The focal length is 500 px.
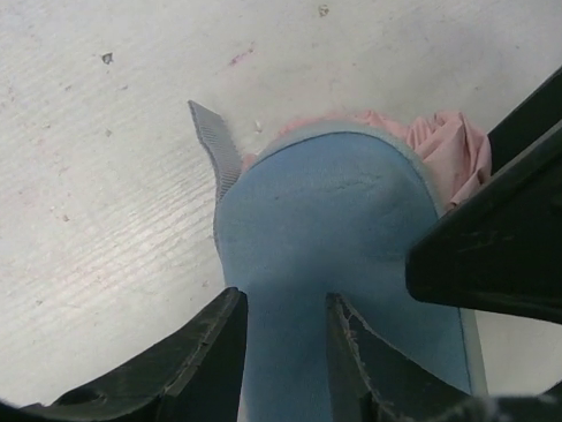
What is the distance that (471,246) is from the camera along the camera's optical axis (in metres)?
0.100

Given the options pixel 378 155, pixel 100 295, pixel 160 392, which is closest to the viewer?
pixel 160 392

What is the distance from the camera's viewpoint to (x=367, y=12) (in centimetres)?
22.0

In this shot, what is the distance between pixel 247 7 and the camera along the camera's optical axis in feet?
0.719

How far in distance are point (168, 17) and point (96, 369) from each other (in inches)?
5.94

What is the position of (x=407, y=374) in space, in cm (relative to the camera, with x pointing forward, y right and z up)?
(8.1, 2.1, -2.7)

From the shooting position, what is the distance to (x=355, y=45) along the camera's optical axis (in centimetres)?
21.9

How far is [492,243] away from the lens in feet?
0.321

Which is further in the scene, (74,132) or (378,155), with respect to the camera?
(74,132)

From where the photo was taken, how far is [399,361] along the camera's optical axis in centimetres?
8.8

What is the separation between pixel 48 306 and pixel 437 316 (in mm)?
156

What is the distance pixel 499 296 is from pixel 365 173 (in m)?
0.060

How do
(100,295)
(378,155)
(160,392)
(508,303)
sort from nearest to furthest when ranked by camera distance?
(160,392)
(508,303)
(378,155)
(100,295)

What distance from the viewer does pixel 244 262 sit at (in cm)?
16.2

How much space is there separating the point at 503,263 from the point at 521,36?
16.4 cm

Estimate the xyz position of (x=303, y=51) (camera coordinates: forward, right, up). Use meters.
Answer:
(0.218, 0.010, 0.068)

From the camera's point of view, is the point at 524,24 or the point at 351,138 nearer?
the point at 351,138

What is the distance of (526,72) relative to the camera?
0.220 meters

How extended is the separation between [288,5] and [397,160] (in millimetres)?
108

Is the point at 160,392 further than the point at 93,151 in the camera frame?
No

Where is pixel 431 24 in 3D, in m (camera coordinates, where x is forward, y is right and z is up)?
(0.221, 0.066, 0.081)

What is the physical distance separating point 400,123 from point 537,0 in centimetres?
8.5

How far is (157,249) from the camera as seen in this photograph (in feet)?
0.690
